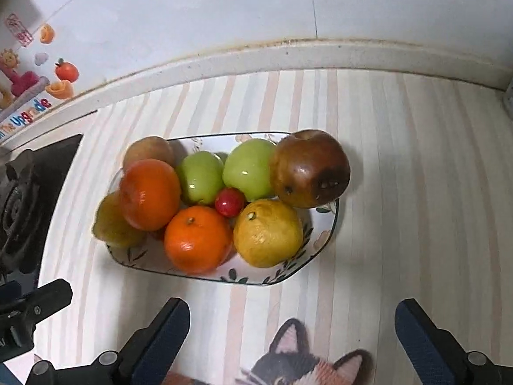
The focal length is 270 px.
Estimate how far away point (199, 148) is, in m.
0.295
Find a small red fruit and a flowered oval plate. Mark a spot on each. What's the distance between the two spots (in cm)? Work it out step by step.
Small red fruit: at (229, 202), depth ≈ 23.6 cm
Flowered oval plate: at (319, 241), depth ≈ 23.2 cm
Gap in the image plane ≈ 8.6 cm
Depth gap = 23.6 - 23.2 = 0.4 cm
Total distance = √(gap in the image plane² + depth gap²) = √(8.6² + 0.4²) = 8.6 cm
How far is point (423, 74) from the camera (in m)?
0.316
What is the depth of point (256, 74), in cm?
35.3
